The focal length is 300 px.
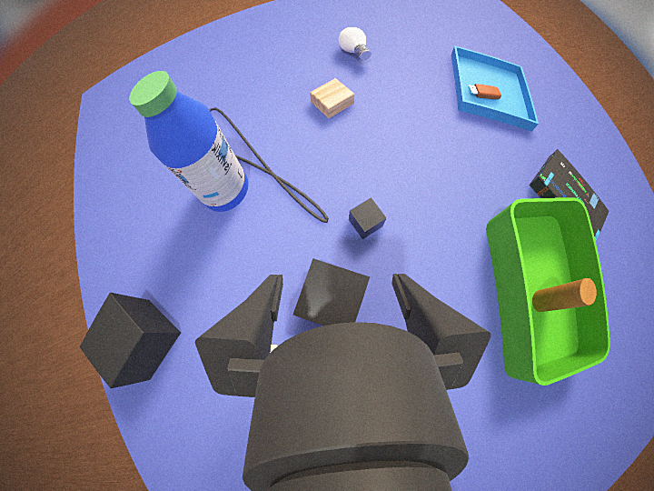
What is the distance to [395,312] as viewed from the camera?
260 millimetres

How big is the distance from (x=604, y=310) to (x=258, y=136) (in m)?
0.411

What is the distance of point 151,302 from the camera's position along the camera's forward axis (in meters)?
0.267

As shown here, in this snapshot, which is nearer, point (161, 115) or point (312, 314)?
point (161, 115)

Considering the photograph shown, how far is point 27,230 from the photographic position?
1.323 meters

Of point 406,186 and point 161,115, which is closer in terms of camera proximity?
point 161,115

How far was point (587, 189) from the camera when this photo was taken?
0.262 meters

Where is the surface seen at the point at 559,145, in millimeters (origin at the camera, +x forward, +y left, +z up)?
(303, -315, 136)

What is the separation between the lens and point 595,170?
0.293 m

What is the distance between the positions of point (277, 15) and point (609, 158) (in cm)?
56.8

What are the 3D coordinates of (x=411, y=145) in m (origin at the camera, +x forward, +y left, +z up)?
(0.304, -0.092, 0.109)

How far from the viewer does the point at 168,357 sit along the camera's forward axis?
0.254 m

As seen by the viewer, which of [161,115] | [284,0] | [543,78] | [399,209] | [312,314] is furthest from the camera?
[284,0]

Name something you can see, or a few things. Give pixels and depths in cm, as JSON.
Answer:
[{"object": "box", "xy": [128, 340], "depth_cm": 19.6}, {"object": "bottle", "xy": [189, 143], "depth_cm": 18.5}, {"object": "cube", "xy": [366, 218], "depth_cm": 25.9}, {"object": "block", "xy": [331, 97], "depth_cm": 30.2}, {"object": "cylinder", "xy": [565, 295], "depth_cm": 20.0}, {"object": "bin", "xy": [548, 264], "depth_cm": 26.1}]

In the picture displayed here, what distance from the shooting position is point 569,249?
258 millimetres

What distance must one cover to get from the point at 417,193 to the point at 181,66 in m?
0.383

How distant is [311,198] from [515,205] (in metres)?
0.194

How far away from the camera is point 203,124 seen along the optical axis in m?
0.188
